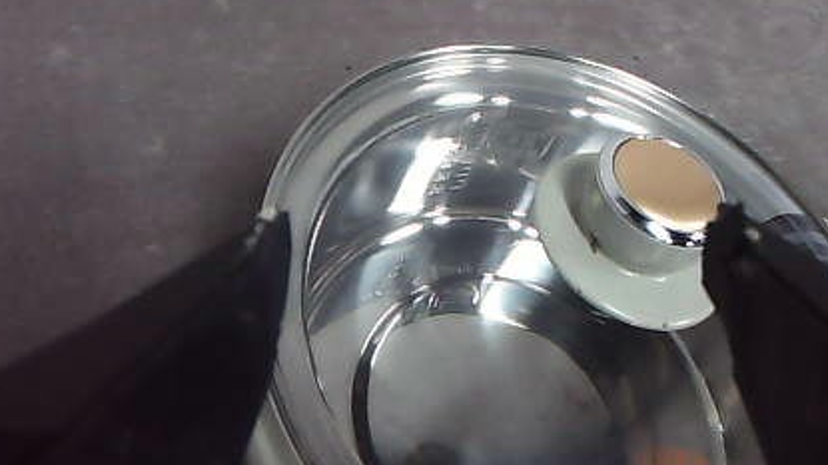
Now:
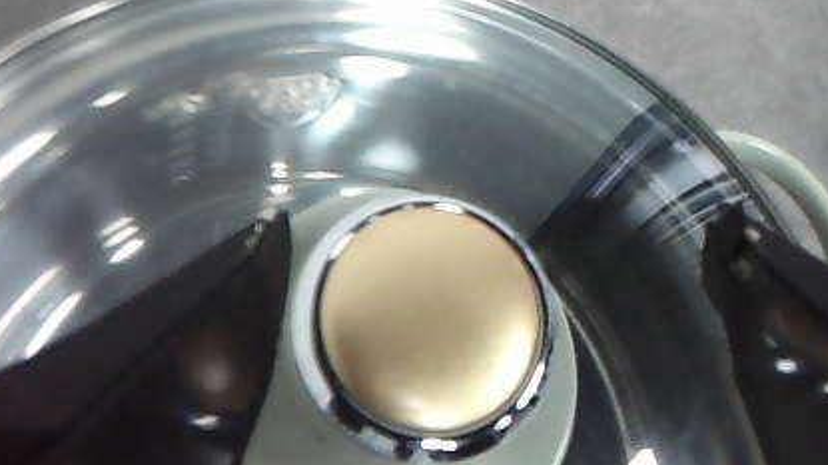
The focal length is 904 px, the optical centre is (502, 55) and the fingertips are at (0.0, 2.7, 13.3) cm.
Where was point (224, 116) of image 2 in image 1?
[486, 147]
